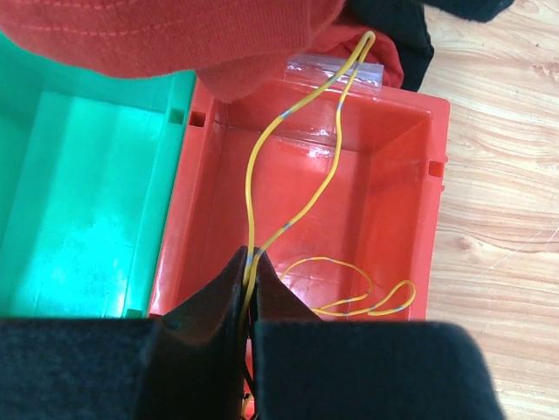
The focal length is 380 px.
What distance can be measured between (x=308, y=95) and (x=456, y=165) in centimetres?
13.7

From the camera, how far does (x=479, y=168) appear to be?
261mm

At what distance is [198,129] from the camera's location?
0.165 metres

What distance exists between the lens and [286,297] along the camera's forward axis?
3.67 inches

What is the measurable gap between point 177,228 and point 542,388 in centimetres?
25.9

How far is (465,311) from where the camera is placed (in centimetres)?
25.1

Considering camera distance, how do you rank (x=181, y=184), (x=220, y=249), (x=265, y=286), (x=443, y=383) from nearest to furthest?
(x=443, y=383) < (x=265, y=286) < (x=181, y=184) < (x=220, y=249)

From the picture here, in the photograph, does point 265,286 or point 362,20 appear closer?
point 265,286

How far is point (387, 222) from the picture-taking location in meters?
0.205

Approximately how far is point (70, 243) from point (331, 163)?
17.3 cm

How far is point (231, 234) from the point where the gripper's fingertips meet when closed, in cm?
9.0

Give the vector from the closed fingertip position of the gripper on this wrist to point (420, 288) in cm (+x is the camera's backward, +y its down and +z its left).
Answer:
(-2.2, 1.6, -7.4)

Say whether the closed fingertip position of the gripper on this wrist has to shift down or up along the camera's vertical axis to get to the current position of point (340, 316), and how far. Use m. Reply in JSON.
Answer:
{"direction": "down", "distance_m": 0.047}

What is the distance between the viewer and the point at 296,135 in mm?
240

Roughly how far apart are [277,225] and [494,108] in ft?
0.574

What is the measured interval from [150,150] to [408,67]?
17.7cm

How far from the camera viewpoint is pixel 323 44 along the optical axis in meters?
0.190

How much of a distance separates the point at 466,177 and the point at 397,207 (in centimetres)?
9.5

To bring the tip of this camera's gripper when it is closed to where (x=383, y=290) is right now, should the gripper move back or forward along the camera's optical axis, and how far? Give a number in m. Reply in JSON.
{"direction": "forward", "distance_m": 0.045}

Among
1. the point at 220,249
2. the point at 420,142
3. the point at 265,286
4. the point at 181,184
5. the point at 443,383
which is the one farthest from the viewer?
the point at 220,249

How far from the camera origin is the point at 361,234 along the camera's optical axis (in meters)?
0.242

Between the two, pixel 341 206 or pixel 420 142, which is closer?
pixel 420 142

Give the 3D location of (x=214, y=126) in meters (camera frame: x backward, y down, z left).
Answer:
(-0.180, -0.040, 0.031)

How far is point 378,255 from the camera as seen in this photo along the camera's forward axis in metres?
0.209

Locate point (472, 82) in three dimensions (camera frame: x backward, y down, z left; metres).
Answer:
(-0.267, -0.090, -0.136)

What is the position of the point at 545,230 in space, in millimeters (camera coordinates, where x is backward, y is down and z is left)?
(-261, 14, -183)

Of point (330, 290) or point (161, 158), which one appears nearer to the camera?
point (161, 158)
